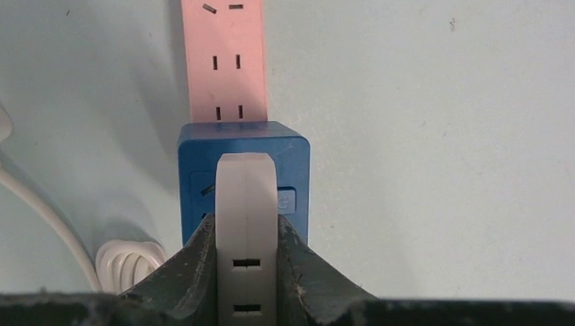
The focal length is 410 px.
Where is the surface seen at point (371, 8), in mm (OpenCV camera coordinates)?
(53, -99, 271)

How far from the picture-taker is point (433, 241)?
31.8 centimetres

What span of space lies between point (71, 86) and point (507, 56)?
0.959 feet

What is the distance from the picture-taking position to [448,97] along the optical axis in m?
0.296

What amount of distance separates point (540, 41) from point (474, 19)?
55 mm

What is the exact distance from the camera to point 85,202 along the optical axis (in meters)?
0.248

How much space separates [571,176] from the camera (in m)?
0.337

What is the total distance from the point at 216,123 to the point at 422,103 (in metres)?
0.148

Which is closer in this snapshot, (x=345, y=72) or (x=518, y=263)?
(x=345, y=72)

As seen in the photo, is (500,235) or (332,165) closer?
(332,165)

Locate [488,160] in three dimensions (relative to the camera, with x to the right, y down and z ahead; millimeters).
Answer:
(148, -2, 315)

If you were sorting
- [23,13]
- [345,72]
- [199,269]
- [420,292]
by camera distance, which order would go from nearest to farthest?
[199,269] → [23,13] → [345,72] → [420,292]

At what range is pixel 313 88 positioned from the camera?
0.272 m

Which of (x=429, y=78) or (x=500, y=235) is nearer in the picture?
(x=429, y=78)

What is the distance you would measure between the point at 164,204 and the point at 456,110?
0.700 feet

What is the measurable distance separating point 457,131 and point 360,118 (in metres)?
0.075

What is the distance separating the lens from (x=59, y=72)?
0.230 m

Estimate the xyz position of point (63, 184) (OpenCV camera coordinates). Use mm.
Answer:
(-141, 14, 242)

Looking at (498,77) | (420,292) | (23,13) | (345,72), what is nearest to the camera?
(23,13)

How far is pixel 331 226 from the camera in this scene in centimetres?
29.4

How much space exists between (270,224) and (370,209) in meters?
0.196

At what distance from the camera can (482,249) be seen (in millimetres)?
331

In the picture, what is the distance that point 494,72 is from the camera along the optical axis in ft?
0.988
